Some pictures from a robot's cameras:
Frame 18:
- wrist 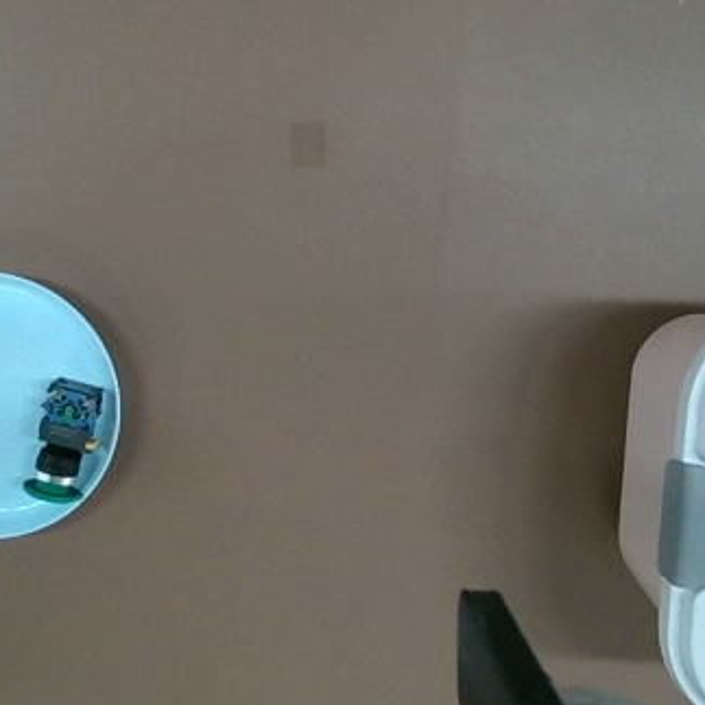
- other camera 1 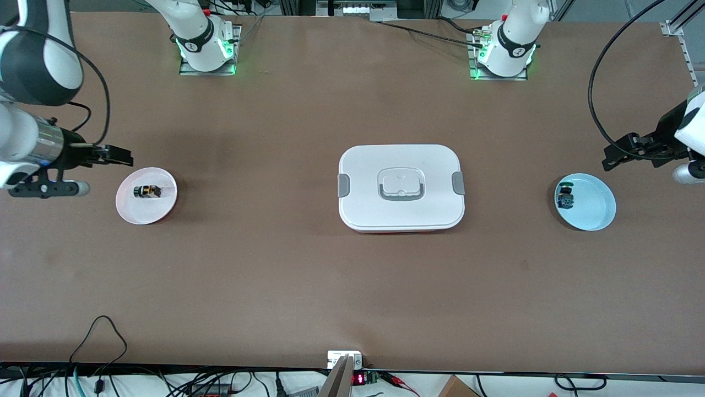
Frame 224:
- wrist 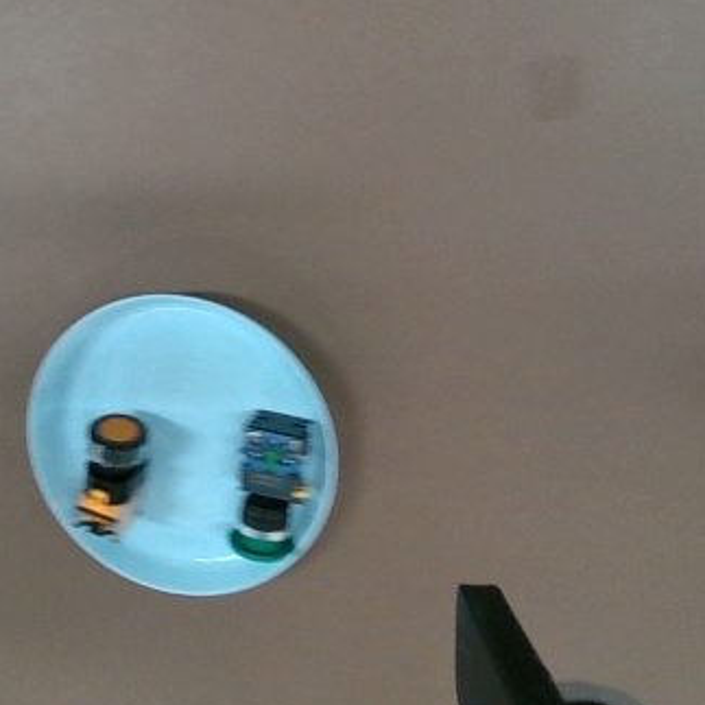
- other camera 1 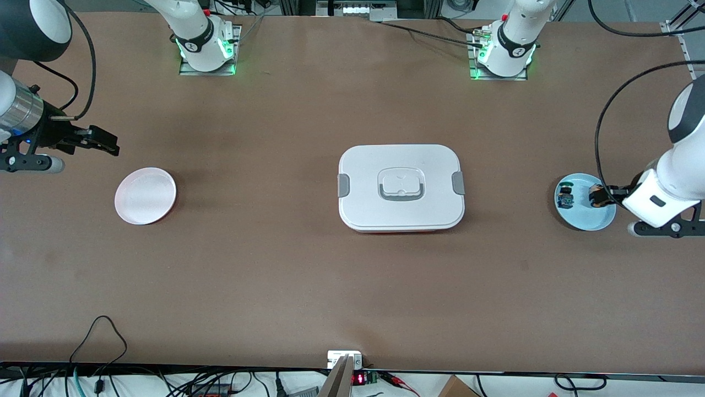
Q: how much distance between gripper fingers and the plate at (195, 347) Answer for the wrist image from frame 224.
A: From the fingertips, the distance to the plate at (195, 347) comes to 0.325 m.
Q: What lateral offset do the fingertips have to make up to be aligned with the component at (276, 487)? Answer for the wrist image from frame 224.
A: The TCP must translate sideways to align with the component at (276, 487), by 0.015 m right.
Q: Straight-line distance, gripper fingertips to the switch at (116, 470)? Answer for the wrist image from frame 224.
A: The gap from the gripper tips to the switch at (116, 470) is around 0.327 m.
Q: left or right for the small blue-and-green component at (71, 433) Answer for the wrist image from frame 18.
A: Measured against the claw, the small blue-and-green component at (71, 433) lies left.
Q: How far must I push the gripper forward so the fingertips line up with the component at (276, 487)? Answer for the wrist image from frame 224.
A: Only counting the approach direction, the component at (276, 487) is forward of the fingertip plane by 0.293 m.
